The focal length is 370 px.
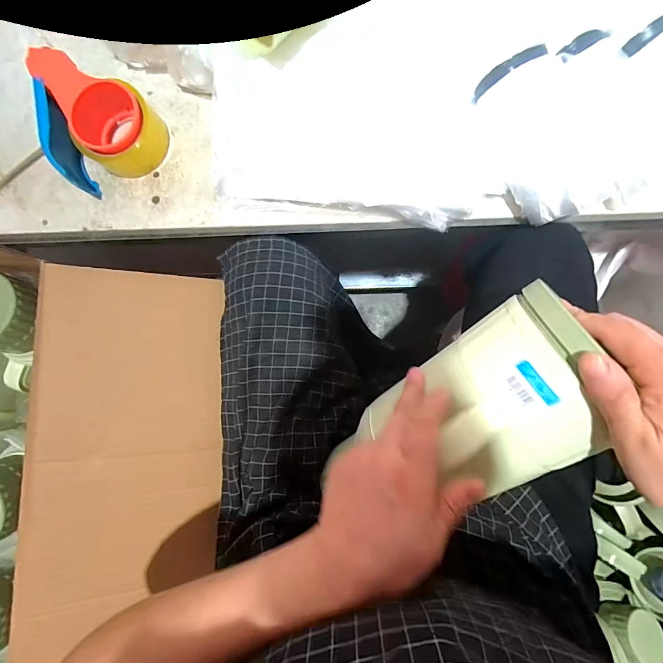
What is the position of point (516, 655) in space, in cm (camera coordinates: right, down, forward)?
(10.4, 18.3, 20.9)

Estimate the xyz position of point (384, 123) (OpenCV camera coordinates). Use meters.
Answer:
(0.060, -0.237, 0.422)

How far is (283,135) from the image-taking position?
1.364 feet

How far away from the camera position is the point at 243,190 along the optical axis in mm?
427

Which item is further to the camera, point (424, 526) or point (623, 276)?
point (623, 276)

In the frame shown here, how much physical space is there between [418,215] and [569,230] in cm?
16.4

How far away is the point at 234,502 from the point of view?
41.4cm

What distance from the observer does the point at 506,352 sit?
27.3cm

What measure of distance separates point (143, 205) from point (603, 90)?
53.5cm

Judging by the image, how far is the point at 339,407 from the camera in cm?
43.5

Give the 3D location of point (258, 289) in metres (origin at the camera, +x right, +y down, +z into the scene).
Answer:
(-0.081, -0.047, 0.409)

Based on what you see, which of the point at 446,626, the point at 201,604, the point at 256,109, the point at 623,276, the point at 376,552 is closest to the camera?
the point at 446,626

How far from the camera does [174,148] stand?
458 millimetres

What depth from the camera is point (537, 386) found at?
260 mm

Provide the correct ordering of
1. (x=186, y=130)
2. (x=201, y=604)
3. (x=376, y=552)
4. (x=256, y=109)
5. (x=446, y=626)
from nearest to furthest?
(x=446, y=626), (x=376, y=552), (x=201, y=604), (x=256, y=109), (x=186, y=130)

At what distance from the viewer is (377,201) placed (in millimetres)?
415

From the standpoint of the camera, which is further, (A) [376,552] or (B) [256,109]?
(B) [256,109]

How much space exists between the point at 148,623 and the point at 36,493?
26.2 centimetres

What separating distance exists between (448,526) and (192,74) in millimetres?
521

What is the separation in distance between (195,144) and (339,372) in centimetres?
33.0

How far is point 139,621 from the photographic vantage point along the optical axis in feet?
0.886

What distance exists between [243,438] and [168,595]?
0.156m

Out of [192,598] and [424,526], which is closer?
[424,526]
